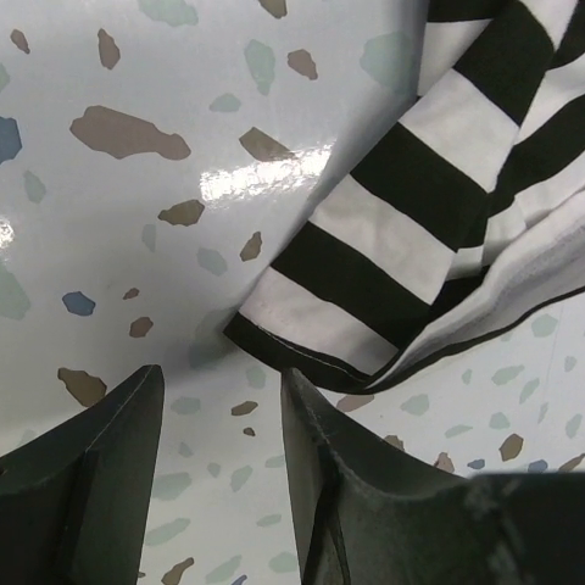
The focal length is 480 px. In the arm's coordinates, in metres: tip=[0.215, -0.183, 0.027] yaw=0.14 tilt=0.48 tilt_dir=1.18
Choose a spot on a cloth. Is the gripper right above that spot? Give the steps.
Cloth: at (516, 127)
Spot straight below the gripper: (209, 345)
Gap right in the picture ≈ 0.086 m
Gap up in the picture ≈ 0.074 m
Picture right, in the arm's axes = (cos(yaw), sin(yaw)) = (cos(0.14), sin(0.14)) = (0.990, 0.140)
Picture up, in the arm's axes = (-sin(yaw), cos(yaw)) = (-0.140, 0.990)
Move = gap right × picture right + gap up × picture up = 0.086 × (0.990, 0.140) + 0.074 × (-0.140, 0.990) = (0.075, 0.085) m
Target = tip + move = (0.215, -0.183) + (0.075, 0.085) = (0.290, -0.098) m
Distance to move = √(0.075² + 0.085²) = 0.113 m
Lined up (within 0.02 m)? 0.113 ≥ 0.02, so no
